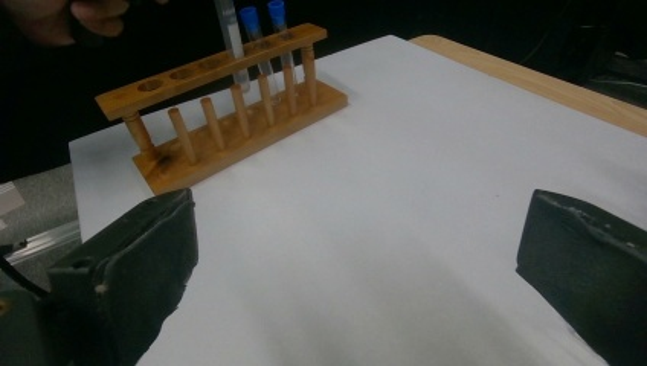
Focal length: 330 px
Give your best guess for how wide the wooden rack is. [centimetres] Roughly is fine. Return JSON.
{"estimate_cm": 11}
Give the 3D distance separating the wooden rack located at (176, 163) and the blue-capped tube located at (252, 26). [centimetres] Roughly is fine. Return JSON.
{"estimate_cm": 16}
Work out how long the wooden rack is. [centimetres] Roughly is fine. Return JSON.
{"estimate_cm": 20}
